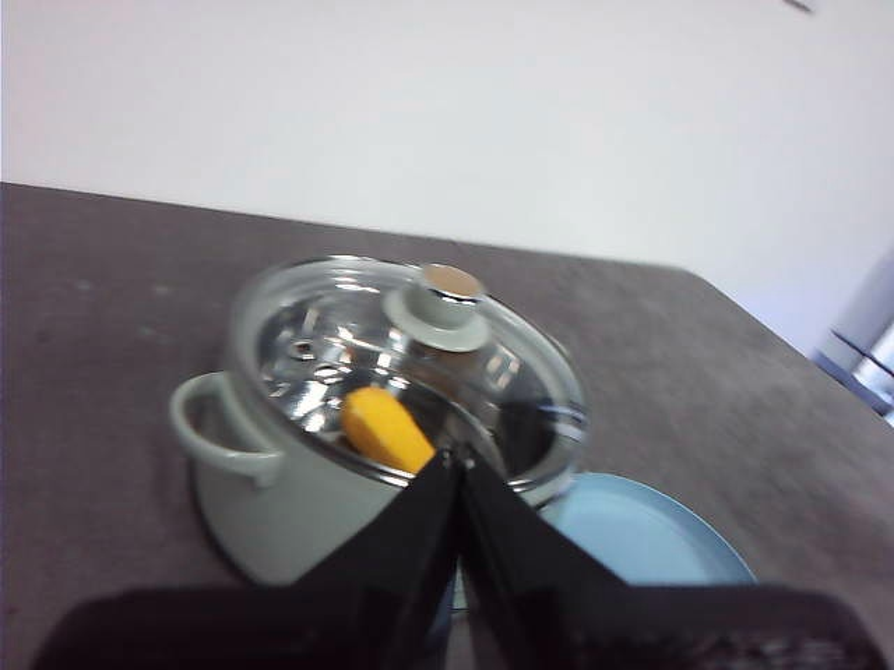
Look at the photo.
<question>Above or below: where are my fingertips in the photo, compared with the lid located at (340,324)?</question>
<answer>Below.</answer>
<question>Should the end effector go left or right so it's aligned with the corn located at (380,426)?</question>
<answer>Left.</answer>
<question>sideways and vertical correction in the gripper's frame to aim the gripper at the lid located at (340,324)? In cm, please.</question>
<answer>Left: 8.3 cm and down: 7.8 cm.</answer>
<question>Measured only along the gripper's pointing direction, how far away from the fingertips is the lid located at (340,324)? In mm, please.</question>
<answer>308 mm.</answer>
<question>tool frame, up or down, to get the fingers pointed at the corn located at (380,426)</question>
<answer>Down.</answer>
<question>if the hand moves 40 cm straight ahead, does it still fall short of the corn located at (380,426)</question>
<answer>No.</answer>
